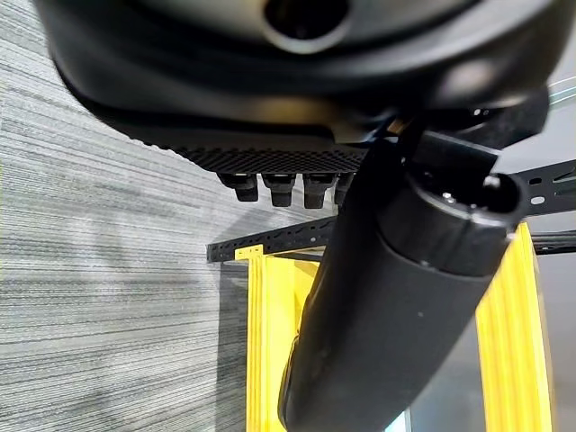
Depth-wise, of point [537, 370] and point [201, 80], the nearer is point [201, 80].
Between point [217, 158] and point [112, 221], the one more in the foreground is point [217, 158].
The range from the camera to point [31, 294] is 433 mm.
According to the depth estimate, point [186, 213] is 633 mm from the camera.
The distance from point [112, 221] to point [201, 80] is 590 mm.
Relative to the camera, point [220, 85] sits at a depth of 51 mm.
